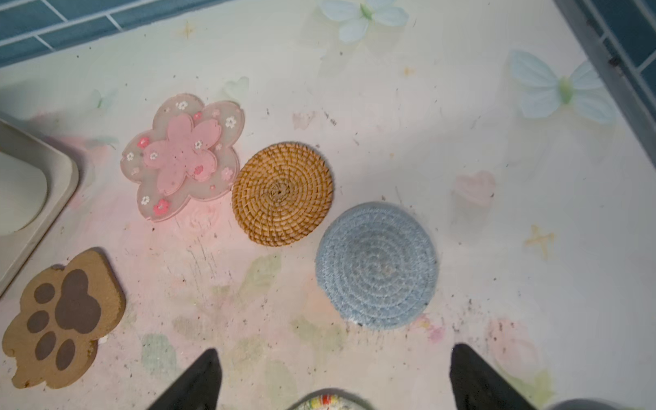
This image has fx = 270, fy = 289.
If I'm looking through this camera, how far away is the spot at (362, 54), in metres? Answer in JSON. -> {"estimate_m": 0.342}
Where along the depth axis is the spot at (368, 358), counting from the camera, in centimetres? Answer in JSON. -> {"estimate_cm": 23.6}
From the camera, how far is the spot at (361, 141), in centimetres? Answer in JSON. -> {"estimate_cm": 30.3}
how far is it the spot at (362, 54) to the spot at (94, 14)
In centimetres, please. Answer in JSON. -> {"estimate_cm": 44.0}
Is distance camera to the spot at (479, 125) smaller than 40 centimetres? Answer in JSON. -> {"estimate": true}
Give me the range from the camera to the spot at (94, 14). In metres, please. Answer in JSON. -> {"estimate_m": 0.435}
